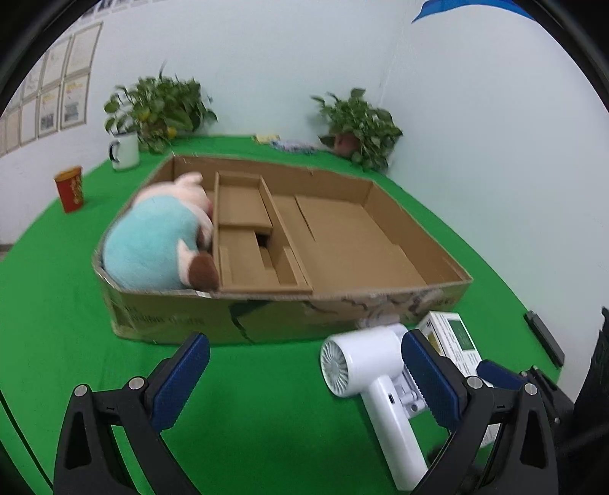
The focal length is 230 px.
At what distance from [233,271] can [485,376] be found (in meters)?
0.268

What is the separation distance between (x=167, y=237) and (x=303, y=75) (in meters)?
1.208

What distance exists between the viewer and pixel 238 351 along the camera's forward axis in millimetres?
208

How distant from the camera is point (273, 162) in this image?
1.467ft

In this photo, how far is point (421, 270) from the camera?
0.375 meters

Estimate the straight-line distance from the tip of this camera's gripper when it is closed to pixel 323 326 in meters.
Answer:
0.098

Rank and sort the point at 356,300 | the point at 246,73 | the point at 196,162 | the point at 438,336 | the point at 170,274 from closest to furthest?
the point at 170,274, the point at 356,300, the point at 438,336, the point at 196,162, the point at 246,73

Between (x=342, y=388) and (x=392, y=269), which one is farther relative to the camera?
(x=392, y=269)

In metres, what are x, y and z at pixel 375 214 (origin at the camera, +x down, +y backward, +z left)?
(-0.111, -0.507, -0.160)

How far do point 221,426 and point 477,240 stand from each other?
2.684 ft

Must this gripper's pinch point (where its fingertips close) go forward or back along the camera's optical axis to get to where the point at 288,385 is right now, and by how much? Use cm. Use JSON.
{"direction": "forward", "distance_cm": 6.2}

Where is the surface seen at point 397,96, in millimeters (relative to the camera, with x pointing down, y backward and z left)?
(-858, -903, -474)

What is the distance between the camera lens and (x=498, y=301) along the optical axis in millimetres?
405

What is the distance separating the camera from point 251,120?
1021mm

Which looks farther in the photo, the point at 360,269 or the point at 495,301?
the point at 495,301

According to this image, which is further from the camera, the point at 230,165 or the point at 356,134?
the point at 356,134

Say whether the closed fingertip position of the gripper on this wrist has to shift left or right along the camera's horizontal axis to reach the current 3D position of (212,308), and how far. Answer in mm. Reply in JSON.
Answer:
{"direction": "left", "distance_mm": 70}

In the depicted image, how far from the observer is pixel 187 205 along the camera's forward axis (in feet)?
0.645

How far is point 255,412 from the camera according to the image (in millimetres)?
164

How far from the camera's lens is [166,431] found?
0.126 metres

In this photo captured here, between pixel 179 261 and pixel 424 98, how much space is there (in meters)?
1.129

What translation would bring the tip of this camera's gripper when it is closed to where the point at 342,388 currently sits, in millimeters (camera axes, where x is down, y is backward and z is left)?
(70, -43, -32)

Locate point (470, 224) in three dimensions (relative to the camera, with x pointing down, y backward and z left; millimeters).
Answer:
(-131, -638, -562)

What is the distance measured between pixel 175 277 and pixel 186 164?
0.351 m

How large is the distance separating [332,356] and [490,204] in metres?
0.727

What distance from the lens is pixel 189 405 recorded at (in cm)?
15.1

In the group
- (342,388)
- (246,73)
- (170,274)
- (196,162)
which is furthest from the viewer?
(246,73)
